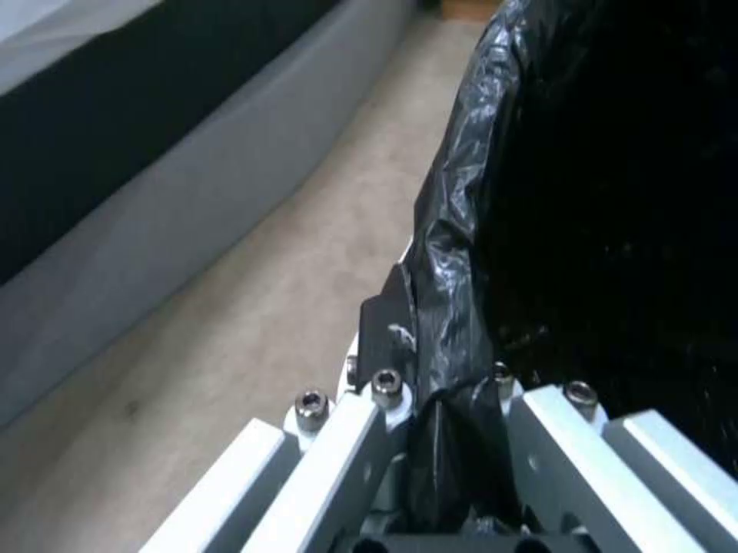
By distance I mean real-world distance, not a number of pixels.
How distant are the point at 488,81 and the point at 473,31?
3.465ft

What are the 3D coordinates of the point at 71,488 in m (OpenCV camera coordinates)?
(-0.379, 0.198, 0.476)

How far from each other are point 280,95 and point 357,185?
190mm

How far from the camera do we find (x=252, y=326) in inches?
22.83

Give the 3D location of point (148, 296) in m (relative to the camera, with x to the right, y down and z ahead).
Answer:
(-0.346, 0.019, 0.590)

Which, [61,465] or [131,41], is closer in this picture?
[131,41]

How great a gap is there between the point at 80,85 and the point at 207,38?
0.552 ft

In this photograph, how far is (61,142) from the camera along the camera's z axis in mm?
400

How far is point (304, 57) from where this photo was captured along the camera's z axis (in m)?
0.67

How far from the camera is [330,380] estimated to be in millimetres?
519

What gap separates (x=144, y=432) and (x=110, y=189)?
0.24 metres

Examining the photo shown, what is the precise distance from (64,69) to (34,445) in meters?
0.39

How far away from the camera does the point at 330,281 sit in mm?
613

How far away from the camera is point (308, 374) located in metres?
0.53

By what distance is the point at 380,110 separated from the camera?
0.88 meters

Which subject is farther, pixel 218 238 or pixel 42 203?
pixel 218 238

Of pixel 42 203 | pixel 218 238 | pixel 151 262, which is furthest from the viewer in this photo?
pixel 218 238

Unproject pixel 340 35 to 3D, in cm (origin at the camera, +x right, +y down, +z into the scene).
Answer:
(-5.6, -37.2, 75.6)

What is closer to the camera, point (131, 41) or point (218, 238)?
point (131, 41)

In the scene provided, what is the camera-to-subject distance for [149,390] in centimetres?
53.8

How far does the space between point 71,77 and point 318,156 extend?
448 millimetres

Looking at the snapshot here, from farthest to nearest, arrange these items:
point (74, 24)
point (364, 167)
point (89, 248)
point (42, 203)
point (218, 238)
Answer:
point (364, 167), point (218, 238), point (89, 248), point (42, 203), point (74, 24)

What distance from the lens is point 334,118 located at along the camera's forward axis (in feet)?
2.63
